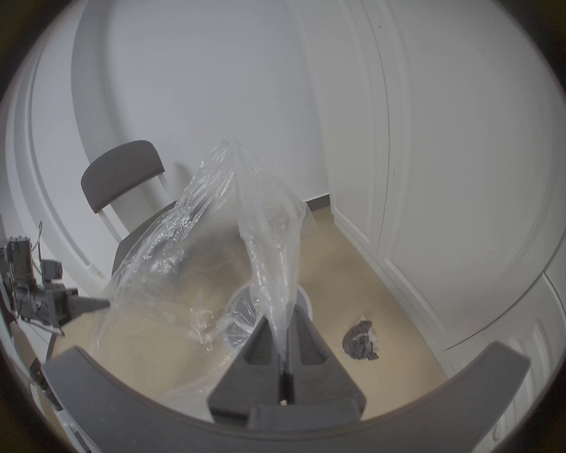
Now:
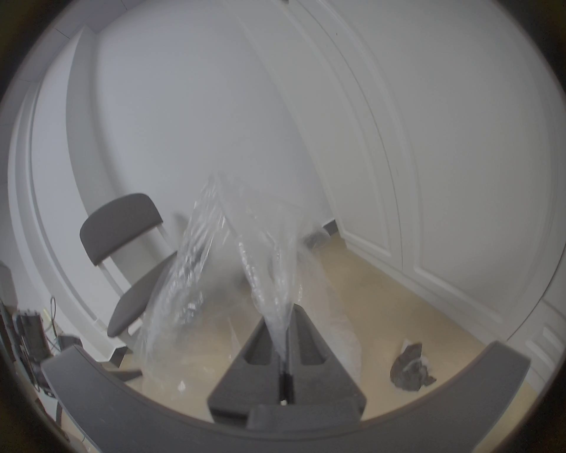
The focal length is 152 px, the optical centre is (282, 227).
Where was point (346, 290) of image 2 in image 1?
[324, 261]
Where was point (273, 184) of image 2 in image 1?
[278, 149]
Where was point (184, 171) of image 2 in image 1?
[190, 122]
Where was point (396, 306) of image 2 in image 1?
[362, 286]
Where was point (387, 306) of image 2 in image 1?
[355, 284]
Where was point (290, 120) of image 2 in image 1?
[309, 89]
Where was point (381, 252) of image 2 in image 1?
[361, 237]
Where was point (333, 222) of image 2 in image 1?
[327, 197]
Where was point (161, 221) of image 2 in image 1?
[162, 170]
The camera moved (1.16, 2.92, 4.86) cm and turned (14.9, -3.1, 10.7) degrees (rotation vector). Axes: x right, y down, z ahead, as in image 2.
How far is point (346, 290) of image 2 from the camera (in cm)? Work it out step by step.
Match in image 1: (324, 261)
Lens distortion: too large to triangulate
Depth ≈ 58.2 cm
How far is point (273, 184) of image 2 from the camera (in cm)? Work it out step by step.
Match in image 1: (278, 149)
Lens distortion: too large to triangulate
Depth ≈ 83.6 cm
